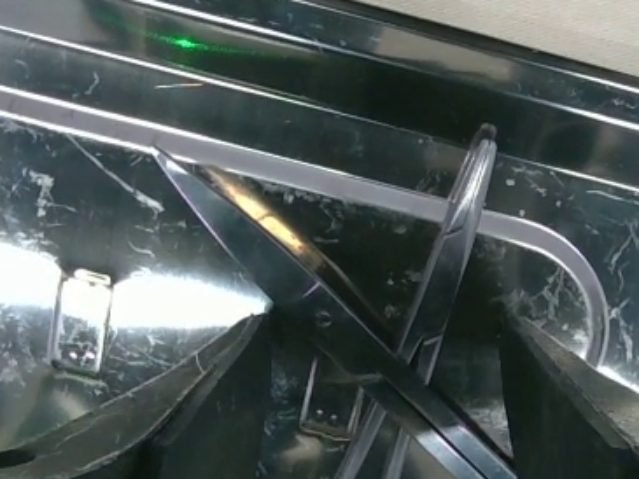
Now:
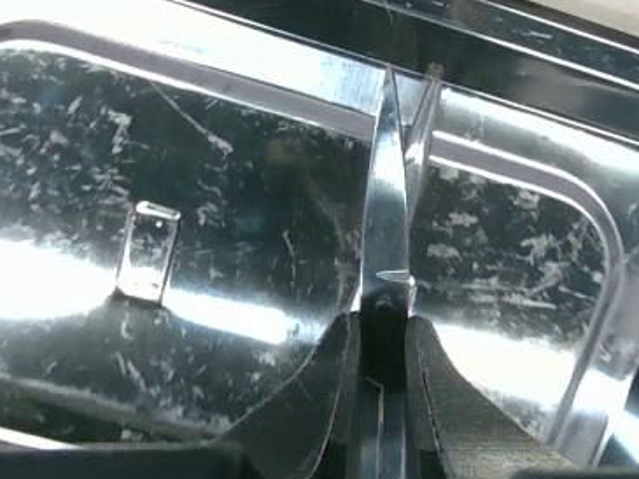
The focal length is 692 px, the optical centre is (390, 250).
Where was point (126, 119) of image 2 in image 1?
[49, 180]
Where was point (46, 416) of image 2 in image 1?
out of view
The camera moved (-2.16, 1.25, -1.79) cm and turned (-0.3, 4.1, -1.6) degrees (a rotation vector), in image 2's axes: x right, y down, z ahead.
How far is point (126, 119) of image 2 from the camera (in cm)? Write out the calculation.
Match in image 1: (49, 180)
Lens distortion: small
Without the rotation = (49, 180) rotated by (0.3, -4.1, 1.6) degrees = (-13, 163)
Shift in x = -13 − 126 = -139 px
Pixels from centre = -13 − 390 = -403 px
Depth = (focal length × move right − pixels from centre × move ahead) ÷ shift = (692 × (-2.16) − (-403) × (-1.79)) ÷ (-139) = (-1494.72 − 721.37) ÷ (-139) = -2216.09 ÷ (-139) = 15.9 cm
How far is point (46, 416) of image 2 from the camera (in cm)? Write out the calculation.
Match in image 1: out of view, so can't triangulate
Depth by eye ≈ 17.7 cm
